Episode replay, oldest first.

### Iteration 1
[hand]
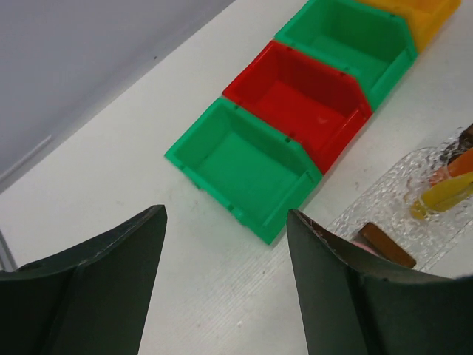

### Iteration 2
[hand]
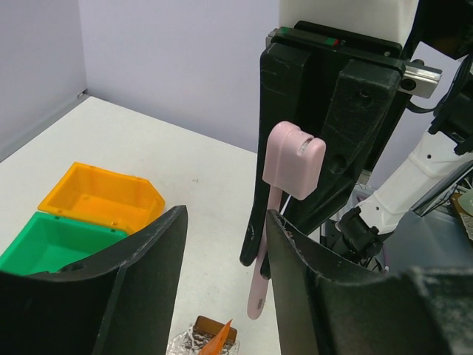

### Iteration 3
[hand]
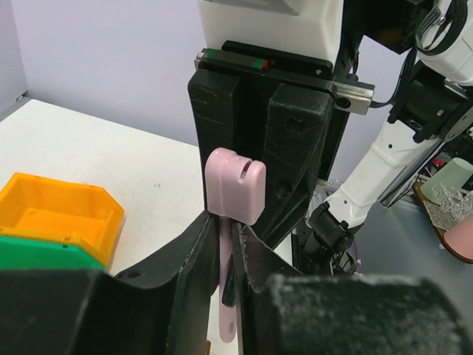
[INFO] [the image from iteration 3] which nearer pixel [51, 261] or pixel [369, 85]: Pixel [369, 85]
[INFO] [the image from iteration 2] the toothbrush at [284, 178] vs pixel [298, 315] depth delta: 2 inches
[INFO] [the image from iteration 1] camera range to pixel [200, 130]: 16 inches
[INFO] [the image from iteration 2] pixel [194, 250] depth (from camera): 22 inches
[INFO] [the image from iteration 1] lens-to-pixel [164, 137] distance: 20 inches
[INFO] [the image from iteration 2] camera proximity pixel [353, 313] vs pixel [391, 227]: Pixel [353, 313]
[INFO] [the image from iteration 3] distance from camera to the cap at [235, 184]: 5 inches
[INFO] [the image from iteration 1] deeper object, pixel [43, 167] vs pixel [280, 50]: Pixel [43, 167]
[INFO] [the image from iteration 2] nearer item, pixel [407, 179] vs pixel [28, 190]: Pixel [407, 179]
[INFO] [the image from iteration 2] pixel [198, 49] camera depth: 28 inches
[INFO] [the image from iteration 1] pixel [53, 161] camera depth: 21 inches
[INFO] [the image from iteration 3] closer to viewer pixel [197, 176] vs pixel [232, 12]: Pixel [232, 12]
